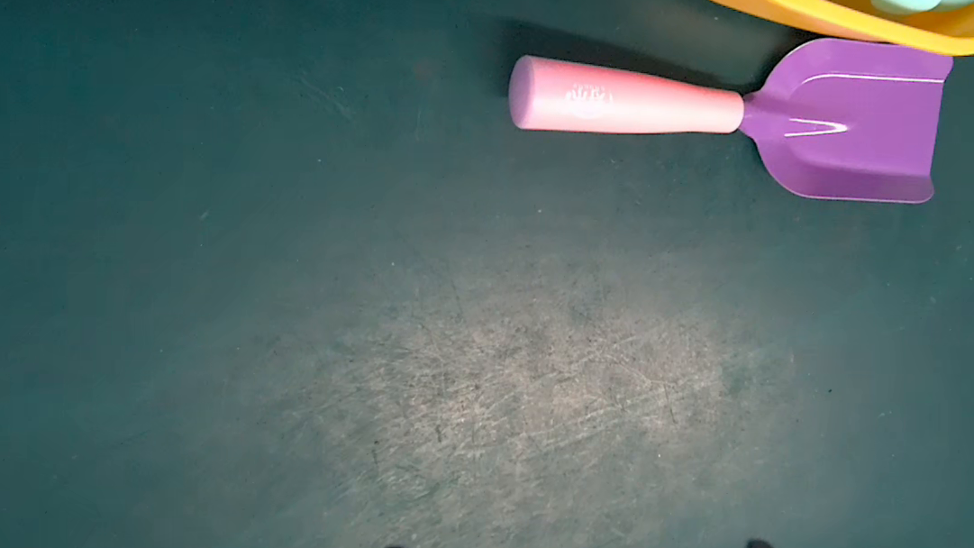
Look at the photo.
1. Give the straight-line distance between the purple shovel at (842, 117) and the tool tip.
I'd put it at 24.0 centimeters.
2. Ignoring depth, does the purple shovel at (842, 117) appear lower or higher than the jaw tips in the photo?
In the photo, the purple shovel at (842, 117) appears higher than the jaw tips.
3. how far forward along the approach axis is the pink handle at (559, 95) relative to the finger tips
Around 15.6 centimeters forward.
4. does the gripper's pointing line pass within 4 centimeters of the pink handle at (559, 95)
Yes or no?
Yes.
